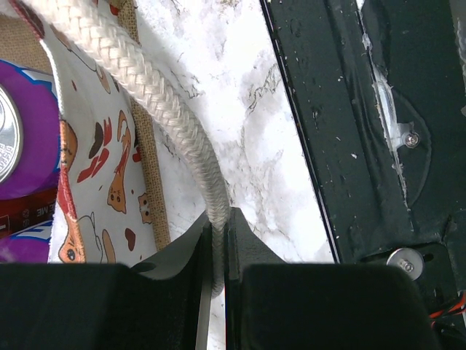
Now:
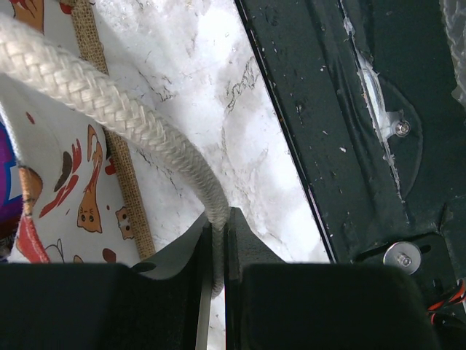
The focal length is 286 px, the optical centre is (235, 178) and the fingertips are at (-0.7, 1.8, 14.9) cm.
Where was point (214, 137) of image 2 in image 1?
[234, 135]
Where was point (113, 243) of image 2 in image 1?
[134, 224]
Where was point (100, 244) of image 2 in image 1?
[123, 224]
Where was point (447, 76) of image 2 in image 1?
[457, 94]
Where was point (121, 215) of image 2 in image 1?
[143, 201]
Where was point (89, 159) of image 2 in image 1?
[118, 139]
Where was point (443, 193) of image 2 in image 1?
[449, 205]
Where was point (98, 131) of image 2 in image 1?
[129, 119]
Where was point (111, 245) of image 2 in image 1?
[132, 226]
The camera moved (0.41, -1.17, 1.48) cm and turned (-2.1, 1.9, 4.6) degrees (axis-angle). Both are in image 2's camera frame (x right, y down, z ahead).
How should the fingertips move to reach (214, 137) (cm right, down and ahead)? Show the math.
In image 1: (234, 135)
Lens distortion: small
With the camera's turn undone = (234, 135) rotated by (2.1, -1.9, -4.6) degrees = (221, 125)
Shift in y = 125 - 137 = -12 px
Pixels from centre = 125 - 178 = -53 px
Depth = (focal length × move down - pixels from centre × move ahead) / shift = (286 × (-1.17) - (-53) × 1.48) / (-12) = (-334.62 - (-78.44)) / (-12) = -256.18 / (-12) = 21.3 cm
Right of the camera = (x - centre x) × depth / focal length = (214 - 235) × 21.3 / 286 = -1.6 cm
Down from the camera = (y - centre y) × depth / focal length = (137 - 178) × 21.3 / 286 = -3.1 cm
Offset = (right, down, depth) - fingertips = (-1.6, -3.1, 21.3) - (-0.7, 1.8, 14.9) = (-0.9, -4.9, 6.4) cm
Is that point where the fingertips would close? no
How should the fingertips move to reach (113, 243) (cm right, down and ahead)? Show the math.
In image 1: (134, 224)
Lens distortion: small
With the camera's turn undone = (134, 224) rotated by (2.1, -1.9, -4.6) degrees = (127, 222)
Shift in y = 222 - 243 = -21 px
Pixels from centre = 222 - 178 = 44 px
Depth = (focal length × move down - pixels from centre × move ahead) / shift = (286 × (-1.17) - 44 × 1.48) / (-21) = (-334.62 - 65.12) / (-21) = -399.74 / (-21) = 19.0 cm
Right of the camera = (x - centre x) × depth / focal length = (113 - 235) × 19.0 / 286 = -8.1 cm
Down from the camera = (y - centre y) × depth / focal length = (243 - 178) × 19.0 / 286 = 4.3 cm
Offset = (right, down, depth) - fingertips = (-8.1, 4.3, 19.0) - (-0.7, 1.8, 14.9) = (-7.4, 2.5, 4.1) cm
Is that point where the fingertips would close? no
